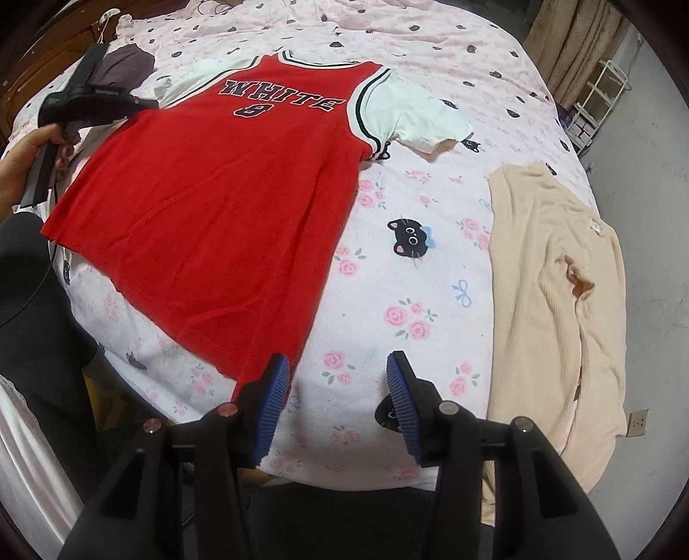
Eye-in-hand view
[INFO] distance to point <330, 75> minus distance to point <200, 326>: 116 mm
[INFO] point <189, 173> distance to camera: 191 mm
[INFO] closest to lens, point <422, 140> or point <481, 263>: point <481, 263>
